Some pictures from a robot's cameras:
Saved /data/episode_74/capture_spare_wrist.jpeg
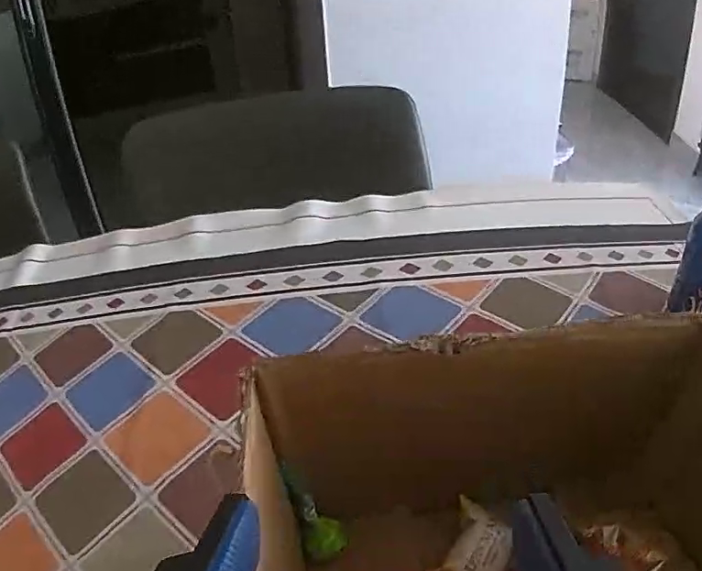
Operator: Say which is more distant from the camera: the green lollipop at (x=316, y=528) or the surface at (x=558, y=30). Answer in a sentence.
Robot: Looking at the green lollipop at (x=316, y=528) and the surface at (x=558, y=30), the one further back is the surface at (x=558, y=30).
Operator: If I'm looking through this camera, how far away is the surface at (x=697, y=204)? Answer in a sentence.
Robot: In this image, the depth of the surface at (x=697, y=204) is roughly 2055 millimeters.
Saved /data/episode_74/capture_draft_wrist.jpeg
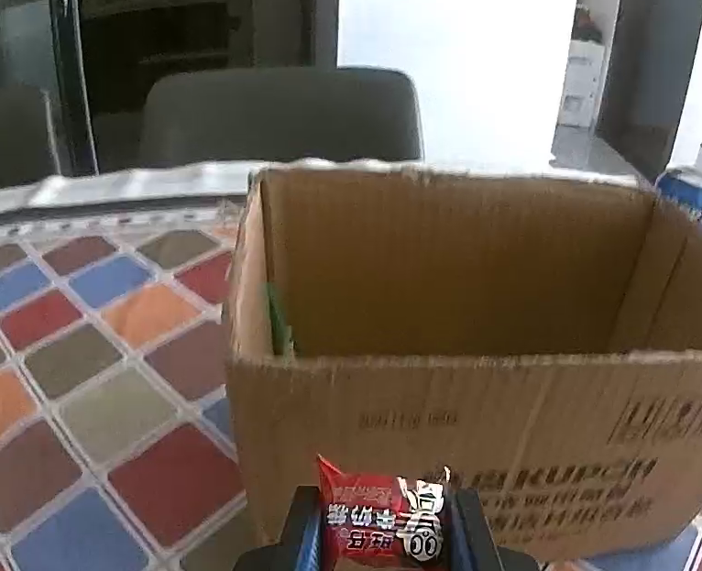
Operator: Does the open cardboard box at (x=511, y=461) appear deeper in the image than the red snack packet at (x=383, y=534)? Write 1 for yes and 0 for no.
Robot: 1
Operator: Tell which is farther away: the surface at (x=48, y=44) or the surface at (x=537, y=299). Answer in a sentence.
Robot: Between the surface at (x=48, y=44) and the surface at (x=537, y=299), the greater distance from the camera belongs to the surface at (x=48, y=44).
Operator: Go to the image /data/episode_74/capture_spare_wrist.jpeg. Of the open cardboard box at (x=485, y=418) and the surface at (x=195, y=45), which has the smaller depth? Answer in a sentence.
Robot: In the comparison between the open cardboard box at (x=485, y=418) and the surface at (x=195, y=45), the closer to the camera is the open cardboard box at (x=485, y=418).
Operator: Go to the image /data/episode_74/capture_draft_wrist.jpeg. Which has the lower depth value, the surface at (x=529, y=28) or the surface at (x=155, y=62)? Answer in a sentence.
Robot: Looking at the surface at (x=529, y=28) and the surface at (x=155, y=62), the camera sits closer to the surface at (x=529, y=28).
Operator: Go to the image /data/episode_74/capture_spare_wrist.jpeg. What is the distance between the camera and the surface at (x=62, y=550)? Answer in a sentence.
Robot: Measured from the camera, the surface at (x=62, y=550) is 321 millimeters away.
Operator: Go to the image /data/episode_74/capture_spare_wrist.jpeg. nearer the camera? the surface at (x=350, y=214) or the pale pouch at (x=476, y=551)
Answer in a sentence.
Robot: When the surface at (x=350, y=214) and the pale pouch at (x=476, y=551) are compared by distance to the camera, the closer is the pale pouch at (x=476, y=551).
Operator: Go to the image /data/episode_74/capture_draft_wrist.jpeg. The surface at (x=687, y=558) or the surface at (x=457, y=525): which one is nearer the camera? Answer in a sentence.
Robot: Between the surface at (x=687, y=558) and the surface at (x=457, y=525), the lens is nearest to the surface at (x=457, y=525).
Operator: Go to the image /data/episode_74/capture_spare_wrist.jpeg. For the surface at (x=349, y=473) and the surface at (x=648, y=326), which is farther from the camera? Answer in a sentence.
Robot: Out of the surface at (x=349, y=473) and the surface at (x=648, y=326), the one further from the camera is the surface at (x=349, y=473).
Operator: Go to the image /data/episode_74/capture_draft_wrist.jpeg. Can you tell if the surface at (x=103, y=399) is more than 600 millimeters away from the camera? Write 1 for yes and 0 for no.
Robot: 0
